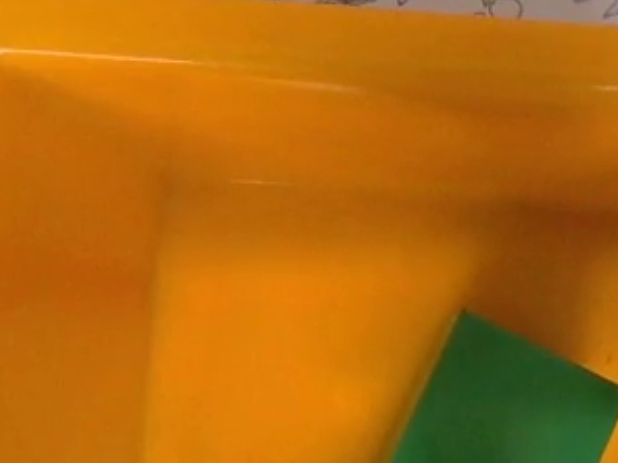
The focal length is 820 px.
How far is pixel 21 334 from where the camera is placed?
11.2cm

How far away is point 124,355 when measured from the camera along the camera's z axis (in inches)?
6.04

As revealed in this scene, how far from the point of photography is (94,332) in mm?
138

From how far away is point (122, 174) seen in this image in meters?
0.144

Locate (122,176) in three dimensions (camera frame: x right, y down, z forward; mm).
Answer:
(-32, -10, 144)

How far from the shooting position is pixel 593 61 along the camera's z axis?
0.095 meters

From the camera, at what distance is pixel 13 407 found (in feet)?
0.367

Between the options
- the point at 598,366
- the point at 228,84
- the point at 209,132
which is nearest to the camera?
the point at 228,84

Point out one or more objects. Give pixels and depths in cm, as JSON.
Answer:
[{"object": "orange-yellow rectangular plastic bin", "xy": [44, 338], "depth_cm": 12.0}, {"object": "yellow bin", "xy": [65, 234], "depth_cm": 12.4}]

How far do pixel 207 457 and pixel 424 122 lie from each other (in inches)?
3.52

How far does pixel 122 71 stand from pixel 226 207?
72 mm

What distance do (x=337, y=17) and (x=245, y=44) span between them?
0.011 m

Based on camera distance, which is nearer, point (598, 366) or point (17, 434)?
point (17, 434)

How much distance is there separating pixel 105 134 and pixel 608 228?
0.327 ft

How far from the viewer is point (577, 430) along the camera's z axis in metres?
0.130

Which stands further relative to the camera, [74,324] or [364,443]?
[364,443]

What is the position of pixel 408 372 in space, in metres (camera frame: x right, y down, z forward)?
(0.020, 0.028, 0.165)

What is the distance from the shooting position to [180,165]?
0.509 ft
